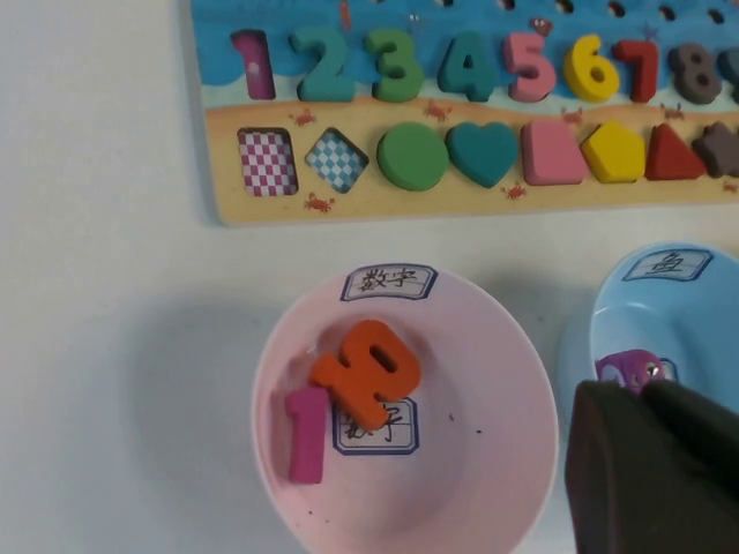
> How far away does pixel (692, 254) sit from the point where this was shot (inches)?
roughly 12.7 in
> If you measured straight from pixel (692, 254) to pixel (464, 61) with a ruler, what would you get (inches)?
roughly 6.1 in
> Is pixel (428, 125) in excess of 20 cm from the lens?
yep
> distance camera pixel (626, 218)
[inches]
roughly 14.7 in
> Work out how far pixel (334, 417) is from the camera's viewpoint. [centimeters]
roughly 29.4 cm
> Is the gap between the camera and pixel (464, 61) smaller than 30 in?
yep
